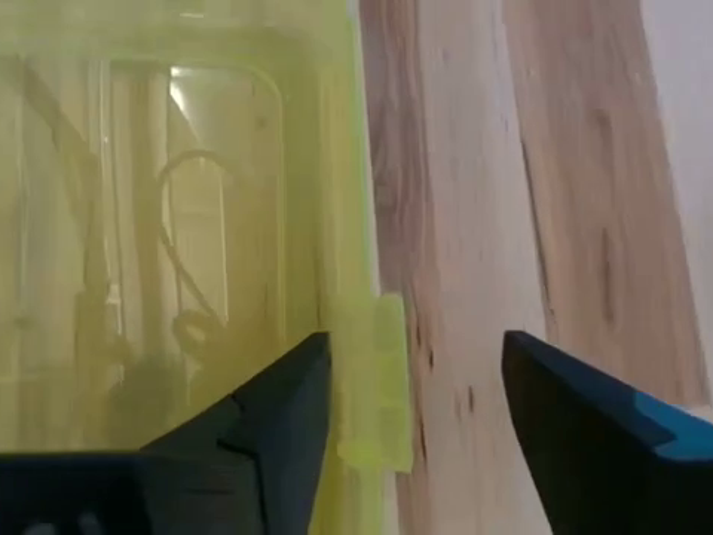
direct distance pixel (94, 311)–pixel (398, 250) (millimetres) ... 84
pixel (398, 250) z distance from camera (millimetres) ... 135
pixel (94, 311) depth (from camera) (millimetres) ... 132
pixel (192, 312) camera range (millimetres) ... 132
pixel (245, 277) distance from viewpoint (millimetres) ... 133
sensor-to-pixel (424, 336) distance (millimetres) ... 131
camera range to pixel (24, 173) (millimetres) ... 139
